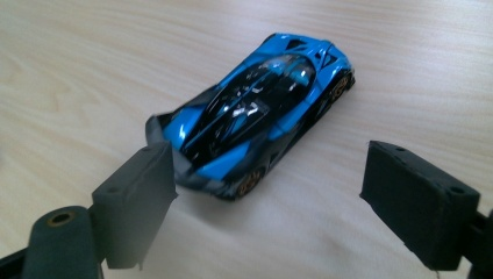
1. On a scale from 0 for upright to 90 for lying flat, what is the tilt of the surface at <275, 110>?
Around 60°.
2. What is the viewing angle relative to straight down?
Around 32°.
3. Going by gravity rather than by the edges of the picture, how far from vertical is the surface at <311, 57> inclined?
Around 79°.
